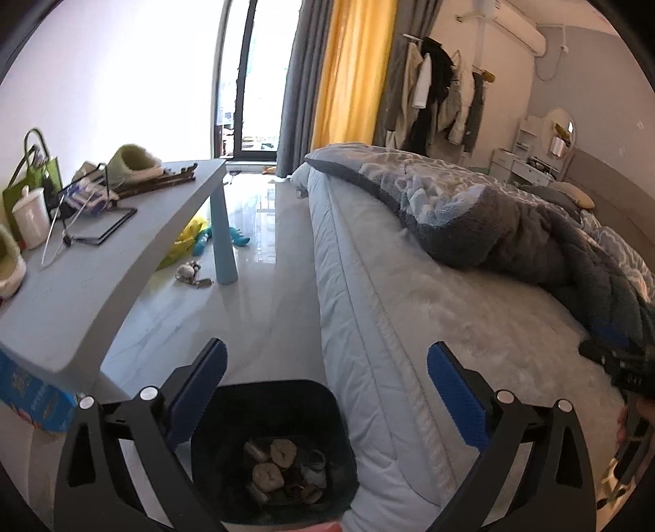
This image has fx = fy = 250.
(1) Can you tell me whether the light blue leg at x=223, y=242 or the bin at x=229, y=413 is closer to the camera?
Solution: bin
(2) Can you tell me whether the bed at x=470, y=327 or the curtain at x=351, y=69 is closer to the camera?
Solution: bed
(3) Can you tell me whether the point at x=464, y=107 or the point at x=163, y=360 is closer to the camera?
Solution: point at x=163, y=360
